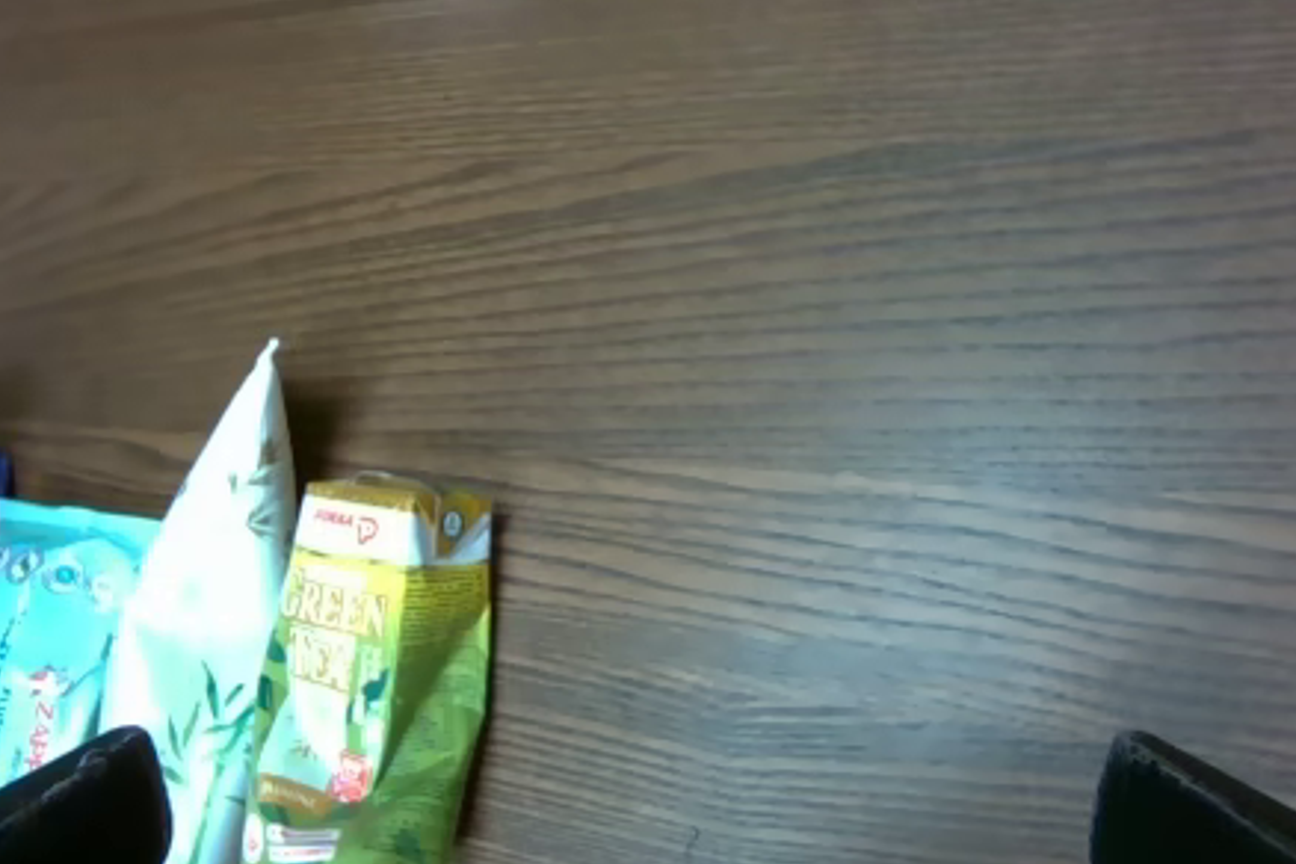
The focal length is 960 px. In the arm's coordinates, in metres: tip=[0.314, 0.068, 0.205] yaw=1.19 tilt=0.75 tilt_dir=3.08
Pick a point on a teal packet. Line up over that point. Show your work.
Teal packet: at (57, 572)
Where the gripper would land: (825, 725)
Error right in the picture ≈ -0.285 m
Error up in the picture ≈ 0.052 m
Picture right, in the arm's axes = (cos(yaw), sin(yaw)) = (cos(1.19), sin(1.19)) = (0.372, 0.928)
Picture up, in the arm's axes = (-sin(yaw), cos(yaw)) = (-0.928, 0.372)
Move = error right × picture right + error up × picture up = -0.285 × (0.372, 0.928) + 0.052 × (-0.928, 0.372) = (-0.154, -0.245) m
Goal = tip + move = (0.314, 0.068) + (-0.154, -0.245) = (0.160, -0.177) m
Distance to move = √((-0.154)² + (-0.245)²) = 0.289 m
Already lined up (within 0.02 m)? 0.289 ≥ 0.02, so no
